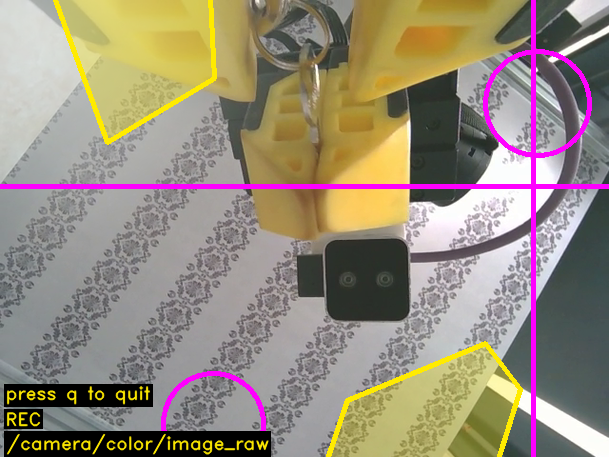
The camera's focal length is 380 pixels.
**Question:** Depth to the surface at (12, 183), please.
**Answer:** Around 64.8 cm

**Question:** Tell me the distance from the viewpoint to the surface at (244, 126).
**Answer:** Around 11.3 cm

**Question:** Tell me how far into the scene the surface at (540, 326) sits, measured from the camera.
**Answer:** Around 260.5 cm

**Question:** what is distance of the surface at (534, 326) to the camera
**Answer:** Around 263.9 cm

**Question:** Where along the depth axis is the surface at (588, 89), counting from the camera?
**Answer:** Around 316.8 cm

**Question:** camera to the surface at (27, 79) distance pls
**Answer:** Around 49.4 cm

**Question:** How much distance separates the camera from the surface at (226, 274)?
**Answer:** Around 70.2 cm

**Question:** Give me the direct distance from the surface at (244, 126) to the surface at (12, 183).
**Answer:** Around 72.7 cm

